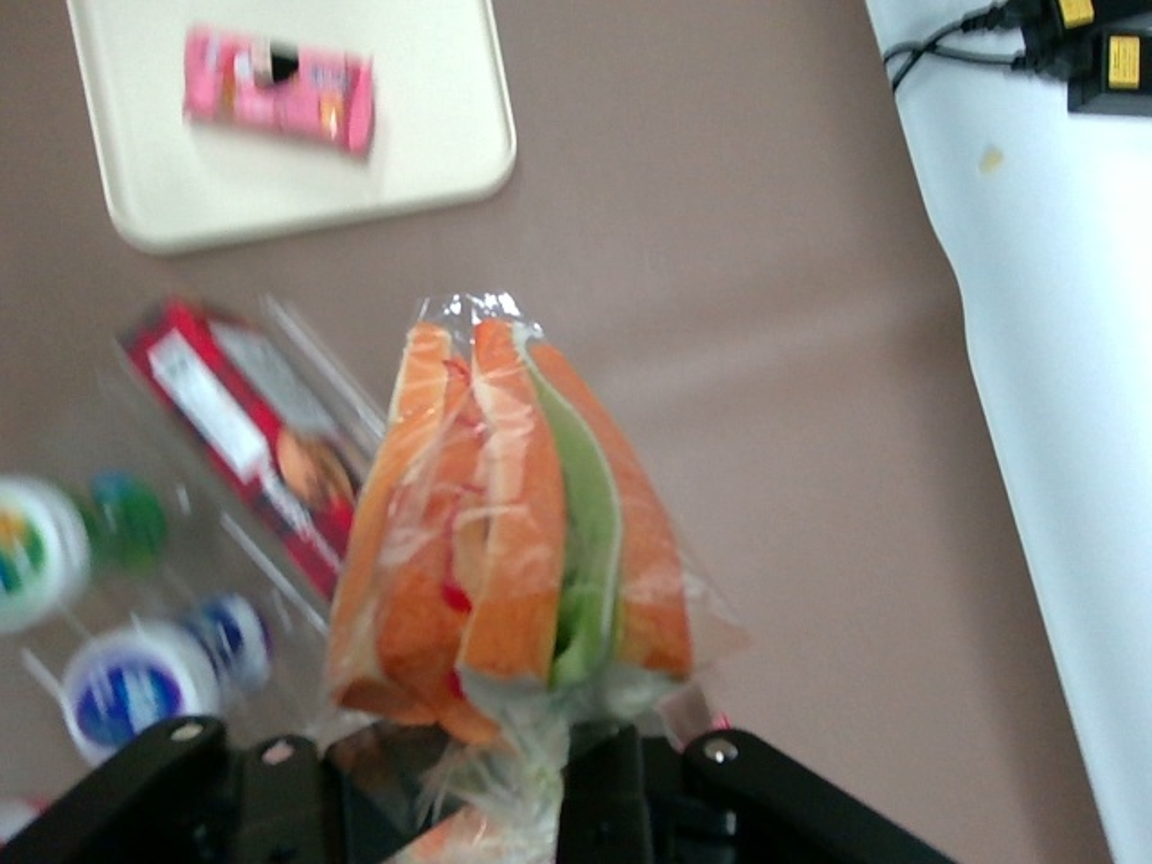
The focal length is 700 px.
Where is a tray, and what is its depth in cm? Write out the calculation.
Location: (443, 155)
Opposite edges: (92, 132), (500, 64)
Span in pixels = √((500 - 92)² + (132 - 64)²) = 414 px
Real span ≈ 26.9 cm
Depth = focal length · real span / span in pixels = 700 · 26.9 / 414 = 45.5 cm
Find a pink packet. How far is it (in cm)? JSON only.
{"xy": [278, 87], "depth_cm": 42.1}
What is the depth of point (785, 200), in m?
0.475
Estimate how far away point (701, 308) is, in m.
0.471
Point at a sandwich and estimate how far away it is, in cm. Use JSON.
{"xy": [512, 539], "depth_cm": 10.2}
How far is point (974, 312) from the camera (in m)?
0.481
